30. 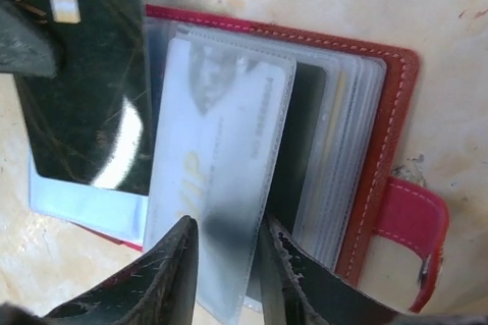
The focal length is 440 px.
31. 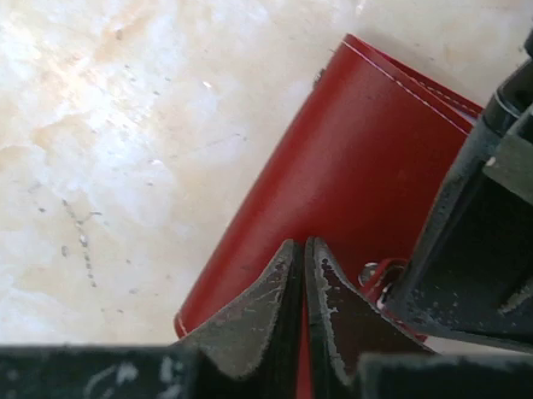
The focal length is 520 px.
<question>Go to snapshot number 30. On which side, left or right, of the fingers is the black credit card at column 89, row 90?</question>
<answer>In the photo, the black credit card at column 89, row 90 is found to the left of the gripper.</answer>
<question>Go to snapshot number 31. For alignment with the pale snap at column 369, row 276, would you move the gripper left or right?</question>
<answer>With respect to the fingers, the pale snap at column 369, row 276 is located on the right.</answer>
